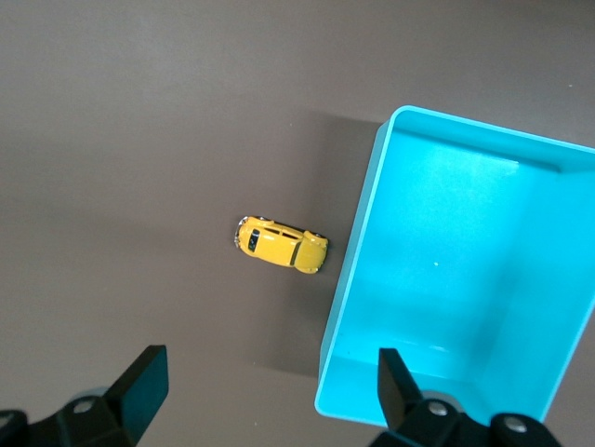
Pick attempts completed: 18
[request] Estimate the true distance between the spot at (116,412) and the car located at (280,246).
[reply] 30.0 cm
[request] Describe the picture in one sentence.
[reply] A small yellow toy car sits on a plain grey-brown surface beside an empty bright blue bin, with two black gripper fingers at the bottom edge.
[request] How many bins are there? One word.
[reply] One
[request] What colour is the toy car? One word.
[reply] Yellow
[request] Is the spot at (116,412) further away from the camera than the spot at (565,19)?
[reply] no
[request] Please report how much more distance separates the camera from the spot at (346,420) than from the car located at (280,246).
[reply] 9.1 cm
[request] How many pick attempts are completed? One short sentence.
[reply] 18 pick attempts are completed.
